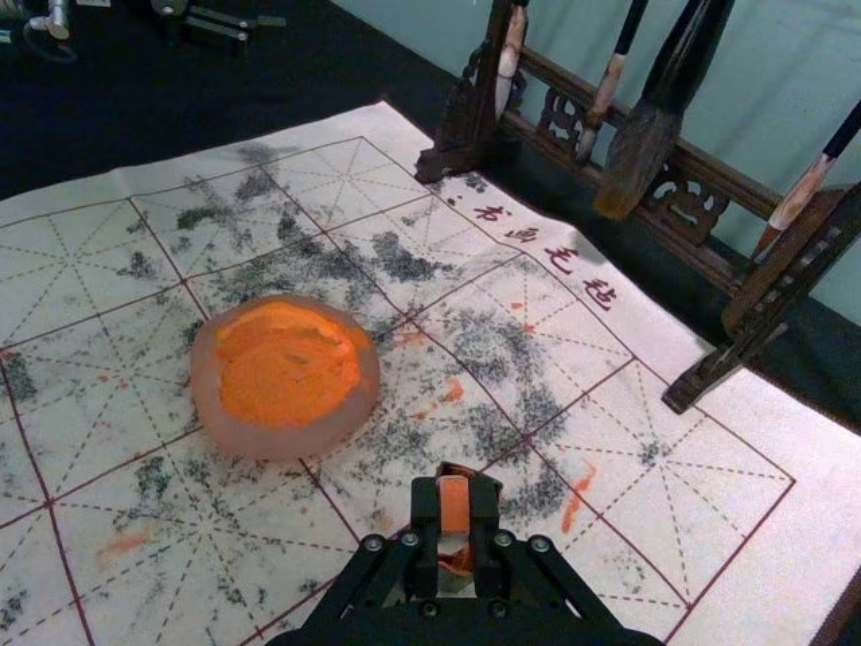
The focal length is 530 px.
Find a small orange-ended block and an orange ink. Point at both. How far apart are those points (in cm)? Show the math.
Small orange-ended block: pixel (452, 485), depth ≈ 15.3 cm
Orange ink: pixel (584, 483), depth ≈ 25.9 cm
Gap across the image ≈ 7.7 cm
Depth gap = 25.9 - 15.3 = 10.6 cm
Straight-line distance = √(gap across the image² + depth gap²) = √(7.7² + 10.6²) = 13.1 cm
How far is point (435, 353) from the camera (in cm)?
30.1
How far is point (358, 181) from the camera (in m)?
0.418
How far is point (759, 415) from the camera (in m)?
0.296
